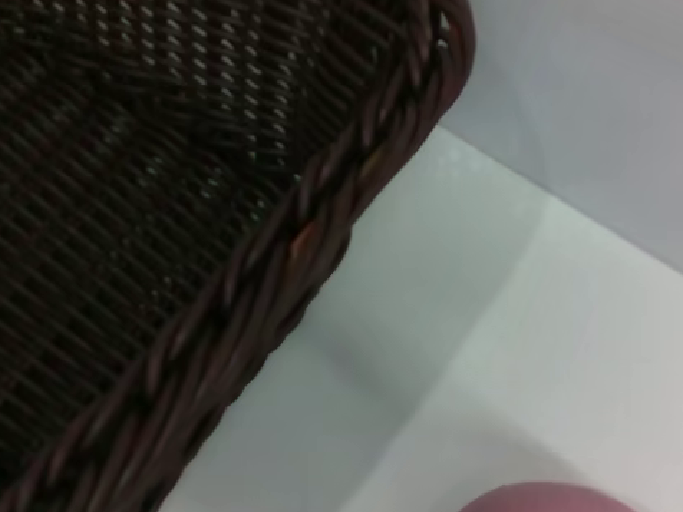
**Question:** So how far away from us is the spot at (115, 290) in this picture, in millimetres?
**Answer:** 280 millimetres.

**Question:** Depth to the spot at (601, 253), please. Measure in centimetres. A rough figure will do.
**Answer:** 29 centimetres.

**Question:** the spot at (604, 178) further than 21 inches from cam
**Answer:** No.

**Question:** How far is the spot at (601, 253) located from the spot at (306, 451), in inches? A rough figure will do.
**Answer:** 5 inches.

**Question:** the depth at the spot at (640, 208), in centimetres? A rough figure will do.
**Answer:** 27 centimetres.

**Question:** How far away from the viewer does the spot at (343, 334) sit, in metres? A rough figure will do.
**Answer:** 0.27 metres.

